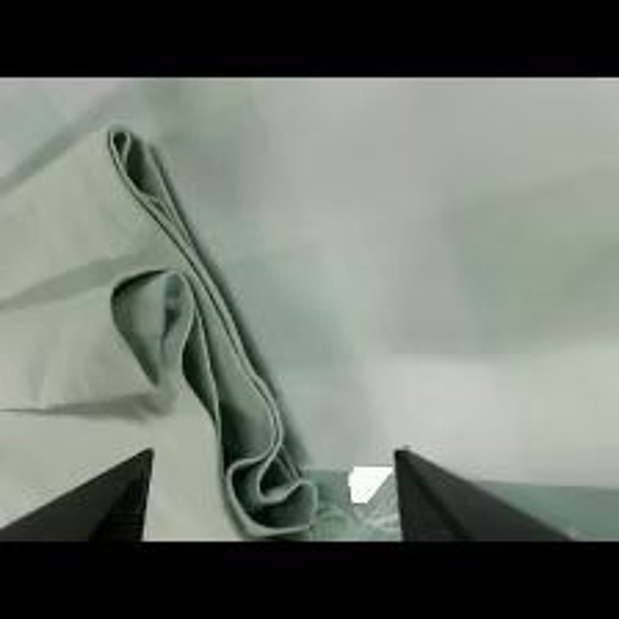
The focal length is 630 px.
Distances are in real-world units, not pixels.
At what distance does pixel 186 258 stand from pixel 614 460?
0.16 m

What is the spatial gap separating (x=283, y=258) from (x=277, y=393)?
0.06 meters

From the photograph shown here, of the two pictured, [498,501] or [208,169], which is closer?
[498,501]

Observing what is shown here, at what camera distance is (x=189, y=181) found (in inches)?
8.96

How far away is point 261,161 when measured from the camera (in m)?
0.21

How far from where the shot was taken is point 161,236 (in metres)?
0.23

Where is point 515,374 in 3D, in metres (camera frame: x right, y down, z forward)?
(0.075, 0.009, 0.192)

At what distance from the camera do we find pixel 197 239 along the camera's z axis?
23.9 centimetres

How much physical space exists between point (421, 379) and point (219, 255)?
0.09 m

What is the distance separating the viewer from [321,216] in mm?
204

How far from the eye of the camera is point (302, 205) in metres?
0.21

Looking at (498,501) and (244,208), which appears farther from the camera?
(244,208)

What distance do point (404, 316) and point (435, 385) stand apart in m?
0.03

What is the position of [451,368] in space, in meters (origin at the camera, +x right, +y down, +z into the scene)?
(0.059, 0.008, 0.204)

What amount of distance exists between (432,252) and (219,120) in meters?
0.08

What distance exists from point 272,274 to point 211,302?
0.03 meters

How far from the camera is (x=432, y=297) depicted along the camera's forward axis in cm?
19.5

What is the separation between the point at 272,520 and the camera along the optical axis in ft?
0.92

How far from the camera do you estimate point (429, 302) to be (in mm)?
196

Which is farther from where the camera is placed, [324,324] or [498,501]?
[324,324]

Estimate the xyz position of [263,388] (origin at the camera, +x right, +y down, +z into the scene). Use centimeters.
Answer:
(-0.2, 1.8, 25.4)
